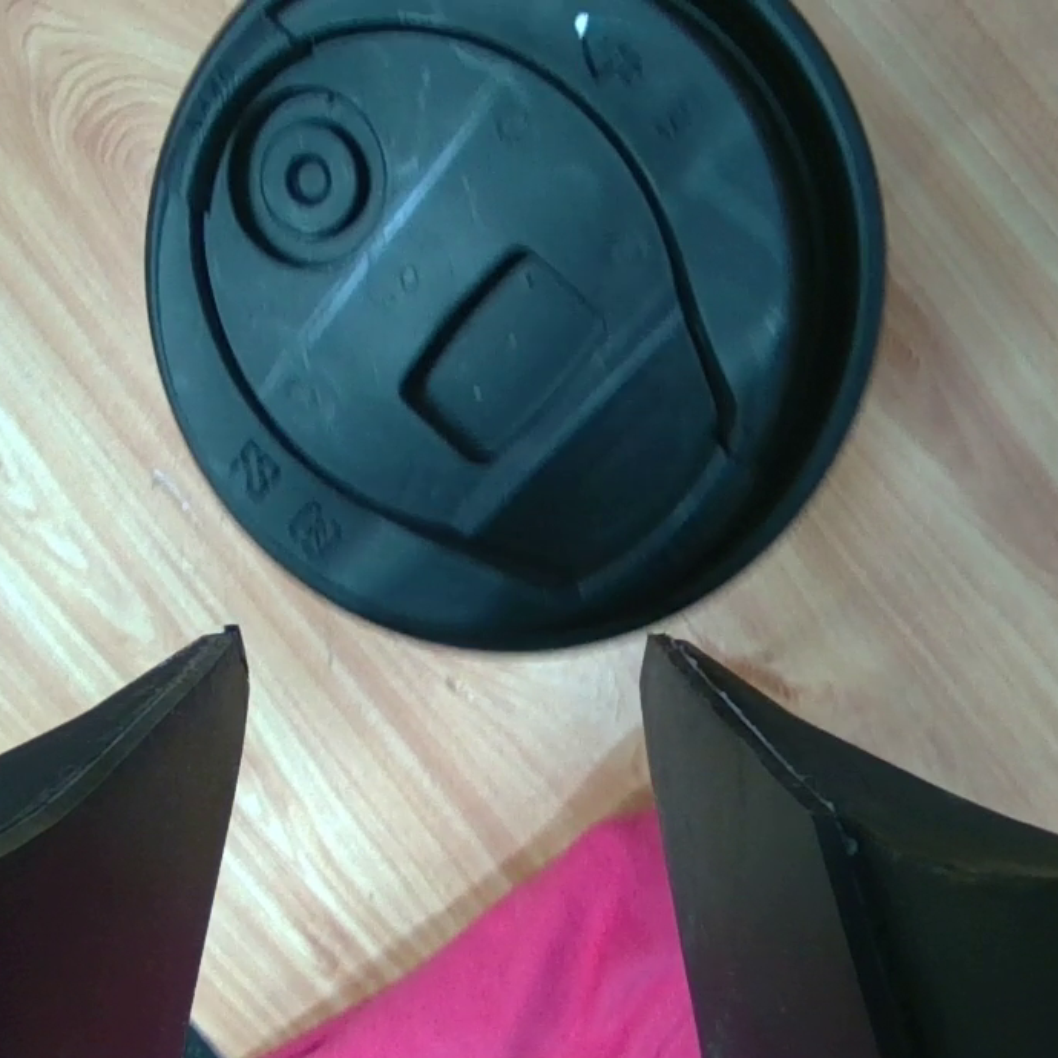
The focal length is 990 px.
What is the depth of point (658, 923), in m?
0.204
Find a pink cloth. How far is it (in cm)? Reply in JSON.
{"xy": [540, 1017], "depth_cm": 23.1}
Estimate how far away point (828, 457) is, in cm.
10.7
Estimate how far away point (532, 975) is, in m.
0.227
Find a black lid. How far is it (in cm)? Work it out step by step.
Location: (520, 224)
Endpoints: (152, 324), (877, 324)
Apparent span = 877 - 152 = 725 px
Actual span ~ 8.1 cm
Distance = focal length * actual span / apparent span = 990 * 8.1 / 725 = 11.1 cm
